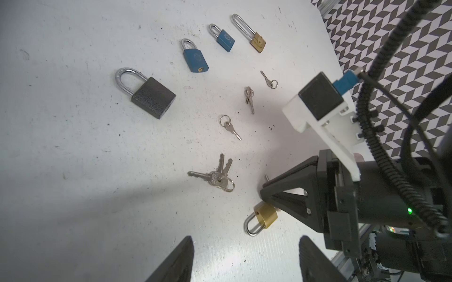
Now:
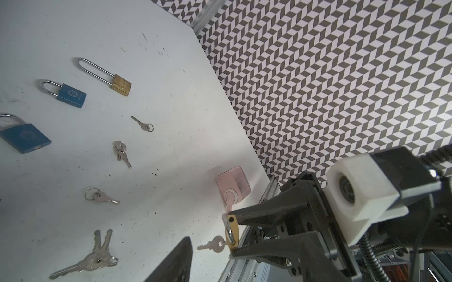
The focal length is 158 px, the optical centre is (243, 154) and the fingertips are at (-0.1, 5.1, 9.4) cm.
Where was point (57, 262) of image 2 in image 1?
[194, 163]
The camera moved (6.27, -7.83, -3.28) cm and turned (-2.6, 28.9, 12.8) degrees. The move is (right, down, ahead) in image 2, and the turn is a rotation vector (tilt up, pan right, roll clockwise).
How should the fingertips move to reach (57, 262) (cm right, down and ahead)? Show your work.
In image 1: (194, 163)
Lens distortion: small, but non-square pixels can throw off triangulation
Depth by eye ~ 15.9 cm
Right of the camera ~ -18.9 cm
Down from the camera ~ 10.0 cm
Offset = (right, down, depth) - fingertips = (-18.9, 10.0, 15.9) - (-0.1, 5.1, 9.4) = (-18.8, 4.9, 6.5) cm
Would closing now pinch that exact spot? no
